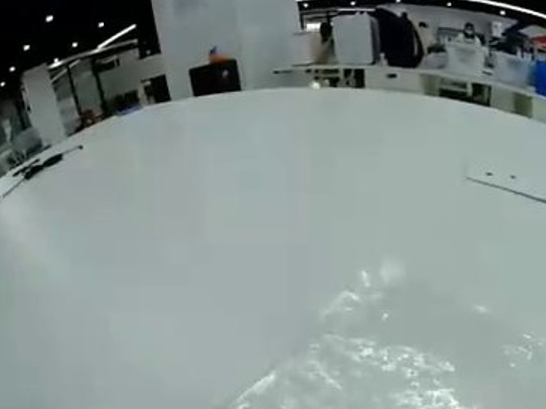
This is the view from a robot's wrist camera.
Between the spot at (24,376) and the white table located at (178,217), which is at greater depth? Reply in plain English. Answer: The white table located at (178,217), I'd say.
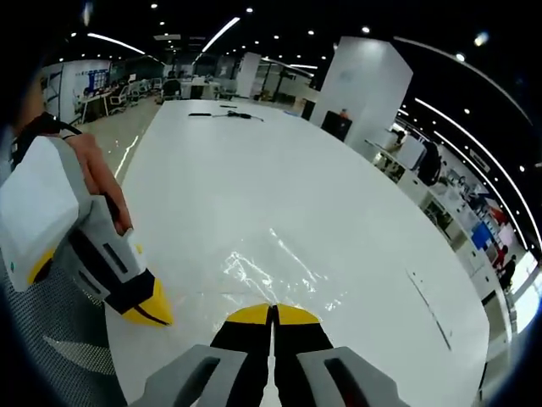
Between the spot at (217,131) and the white table located at (253,170), which is at greater depth? Reply in plain English. Answer: The spot at (217,131), I'd say.
